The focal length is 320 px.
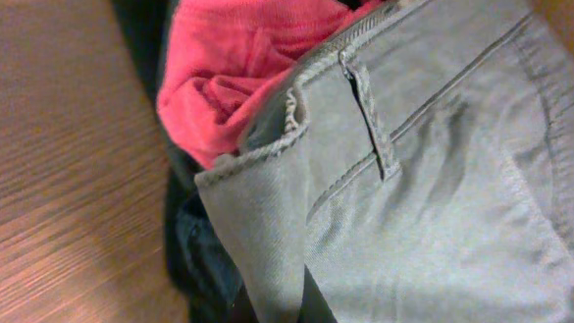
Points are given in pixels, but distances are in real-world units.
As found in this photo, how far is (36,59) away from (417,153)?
0.687 ft

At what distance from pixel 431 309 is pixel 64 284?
20.0cm

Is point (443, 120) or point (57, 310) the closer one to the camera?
point (57, 310)

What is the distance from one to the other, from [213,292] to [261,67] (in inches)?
4.11

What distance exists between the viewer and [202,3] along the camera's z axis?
132 millimetres

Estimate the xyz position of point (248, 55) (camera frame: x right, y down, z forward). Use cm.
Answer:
(-1.7, -4.6, 13.8)

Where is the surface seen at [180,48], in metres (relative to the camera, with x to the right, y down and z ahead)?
(-0.044, -0.047, 0.131)

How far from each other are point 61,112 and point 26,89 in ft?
0.054

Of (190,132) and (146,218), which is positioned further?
(146,218)

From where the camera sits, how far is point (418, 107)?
0.202m

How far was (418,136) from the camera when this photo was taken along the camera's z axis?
203mm

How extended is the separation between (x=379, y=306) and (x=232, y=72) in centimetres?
15.3

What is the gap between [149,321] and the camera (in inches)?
5.84

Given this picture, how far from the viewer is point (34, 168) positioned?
0.444ft

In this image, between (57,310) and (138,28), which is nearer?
(57,310)

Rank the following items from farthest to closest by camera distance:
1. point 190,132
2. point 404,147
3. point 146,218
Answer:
point 404,147 > point 146,218 > point 190,132

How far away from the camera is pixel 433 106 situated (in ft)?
0.681

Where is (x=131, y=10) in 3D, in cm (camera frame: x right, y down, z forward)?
(-8.0, -7.8, 16.0)

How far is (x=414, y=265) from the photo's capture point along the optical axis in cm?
19.7

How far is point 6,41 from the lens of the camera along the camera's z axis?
0.445 ft

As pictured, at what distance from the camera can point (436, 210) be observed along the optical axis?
0.667 feet

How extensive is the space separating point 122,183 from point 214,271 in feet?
0.200

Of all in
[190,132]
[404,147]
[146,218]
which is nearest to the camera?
[190,132]
